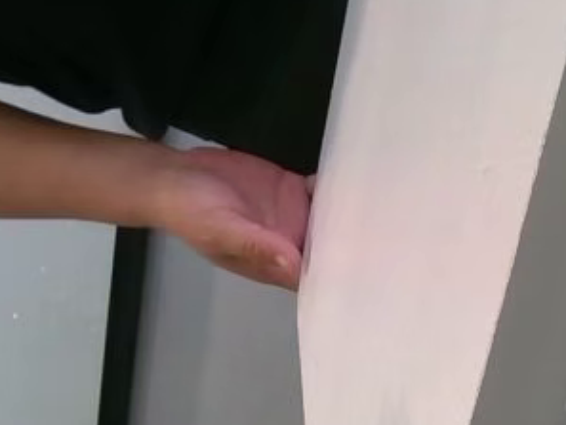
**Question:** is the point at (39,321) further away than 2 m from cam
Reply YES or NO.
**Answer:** NO

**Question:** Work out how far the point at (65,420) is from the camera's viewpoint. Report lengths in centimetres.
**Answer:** approximately 145.0 cm

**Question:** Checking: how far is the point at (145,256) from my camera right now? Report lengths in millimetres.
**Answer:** approximately 1389 mm

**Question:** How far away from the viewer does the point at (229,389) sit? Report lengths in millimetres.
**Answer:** approximately 1443 mm

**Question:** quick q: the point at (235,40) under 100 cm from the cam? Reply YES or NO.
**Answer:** YES

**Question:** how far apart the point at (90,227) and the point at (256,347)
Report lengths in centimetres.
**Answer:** approximately 36.5 cm

